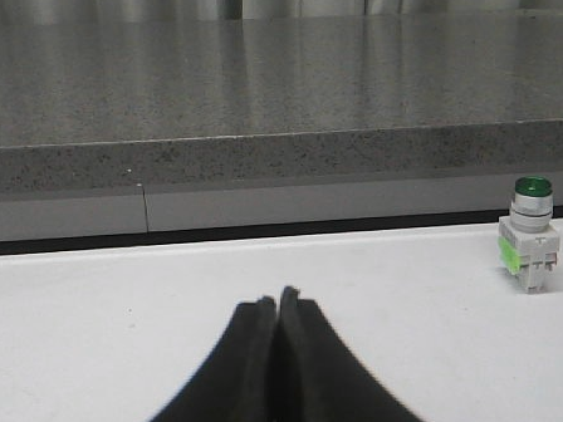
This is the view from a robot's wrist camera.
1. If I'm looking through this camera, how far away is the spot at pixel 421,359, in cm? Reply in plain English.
The spot at pixel 421,359 is at a depth of 39.1 centimeters.
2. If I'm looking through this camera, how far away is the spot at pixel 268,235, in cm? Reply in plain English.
The spot at pixel 268,235 is at a depth of 55.2 centimeters.
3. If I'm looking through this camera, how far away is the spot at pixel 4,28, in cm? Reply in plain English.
The spot at pixel 4,28 is at a depth of 102.2 centimeters.
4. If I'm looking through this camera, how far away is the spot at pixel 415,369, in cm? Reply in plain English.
The spot at pixel 415,369 is at a depth of 38.3 centimeters.
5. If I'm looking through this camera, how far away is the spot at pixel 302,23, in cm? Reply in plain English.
The spot at pixel 302,23 is at a depth of 101.8 centimeters.
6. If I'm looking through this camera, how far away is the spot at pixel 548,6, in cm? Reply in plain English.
The spot at pixel 548,6 is at a depth of 118.2 centimeters.
